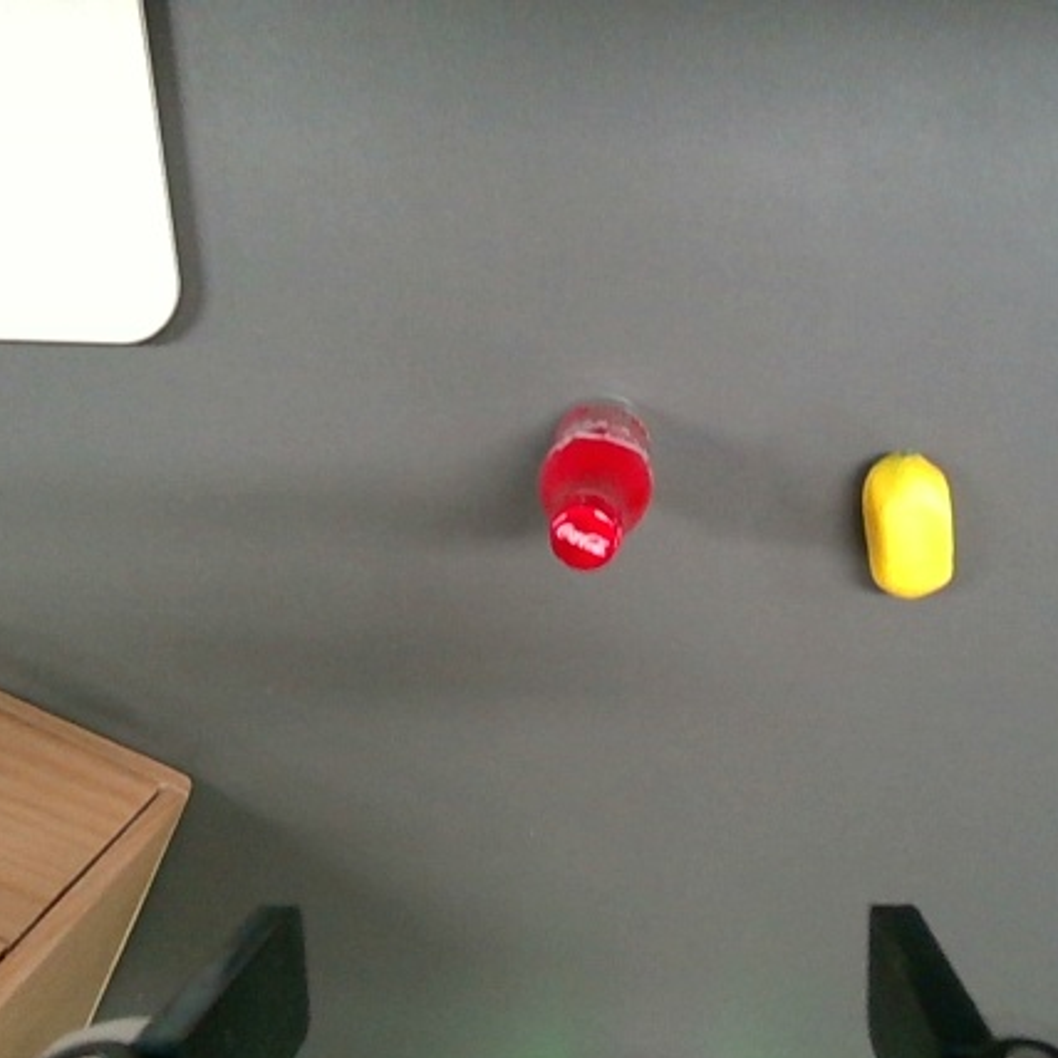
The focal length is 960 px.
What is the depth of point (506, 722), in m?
0.60
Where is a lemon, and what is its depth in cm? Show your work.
Pixel: (908, 524)
Opposite edges: (908, 454), (908, 598)
Span in the image = 598 - 454 = 144 px
True span ≈ 7.8 cm
Depth = focal length × true span / span in the image = 960 × 7.8 / 144 = 52.0 cm
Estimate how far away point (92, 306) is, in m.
0.51
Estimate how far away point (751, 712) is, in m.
0.60
